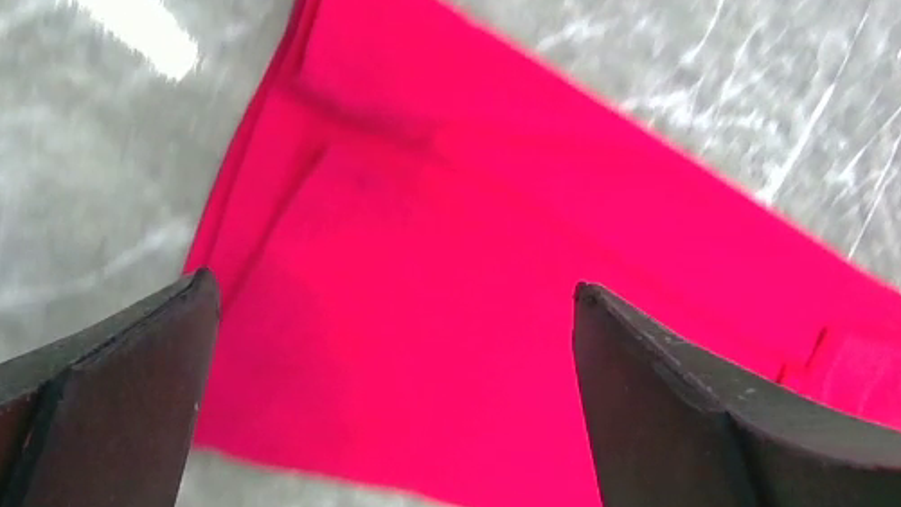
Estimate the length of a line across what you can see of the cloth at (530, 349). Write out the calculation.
True span ≈ 24.1 cm
Edge pixels: (439, 499), (659, 140)
Apparent span = √((659 - 439)² + (499 - 140)²) = 421 px
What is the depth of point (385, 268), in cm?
34.7
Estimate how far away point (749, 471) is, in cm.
7.1
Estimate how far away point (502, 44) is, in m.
0.360
